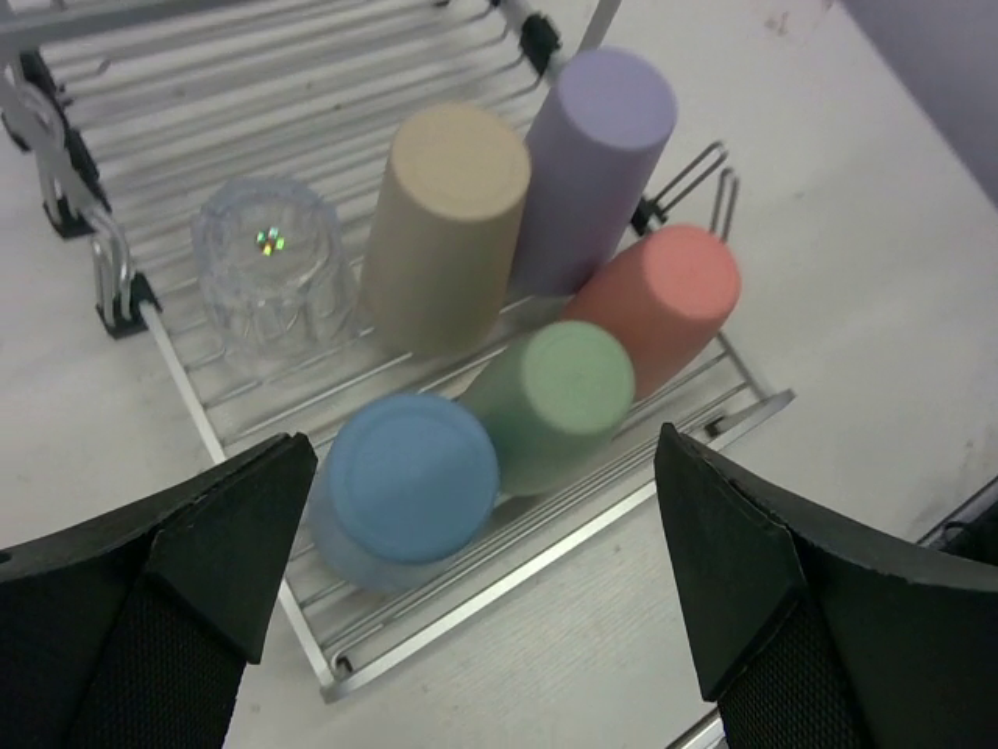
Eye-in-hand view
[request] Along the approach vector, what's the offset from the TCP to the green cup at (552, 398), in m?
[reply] ~0.084 metres
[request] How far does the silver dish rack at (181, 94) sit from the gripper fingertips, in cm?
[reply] ~42.5 centimetres
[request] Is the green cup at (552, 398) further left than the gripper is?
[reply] no
